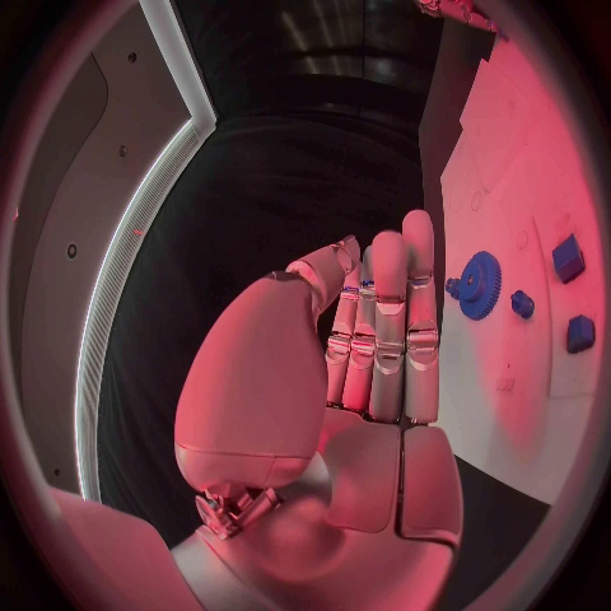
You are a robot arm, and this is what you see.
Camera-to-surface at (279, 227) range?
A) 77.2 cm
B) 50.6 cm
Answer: A) 77.2 cm
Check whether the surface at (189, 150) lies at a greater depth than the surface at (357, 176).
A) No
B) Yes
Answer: B) Yes
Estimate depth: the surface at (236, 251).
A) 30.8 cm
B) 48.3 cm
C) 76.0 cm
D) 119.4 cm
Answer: C) 76.0 cm
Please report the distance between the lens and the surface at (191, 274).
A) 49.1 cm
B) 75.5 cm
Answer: B) 75.5 cm
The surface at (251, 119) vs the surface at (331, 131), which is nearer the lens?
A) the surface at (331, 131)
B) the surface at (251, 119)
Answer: A) the surface at (331, 131)
